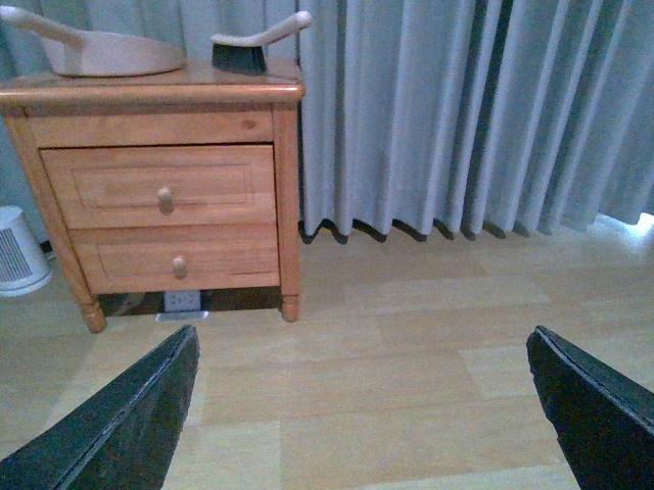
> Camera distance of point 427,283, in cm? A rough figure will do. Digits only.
109
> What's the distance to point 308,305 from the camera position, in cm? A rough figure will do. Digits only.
101
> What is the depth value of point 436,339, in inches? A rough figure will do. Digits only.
35
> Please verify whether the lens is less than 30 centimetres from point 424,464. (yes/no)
no
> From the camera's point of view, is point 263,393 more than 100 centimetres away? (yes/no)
no
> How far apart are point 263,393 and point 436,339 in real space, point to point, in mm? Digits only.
394
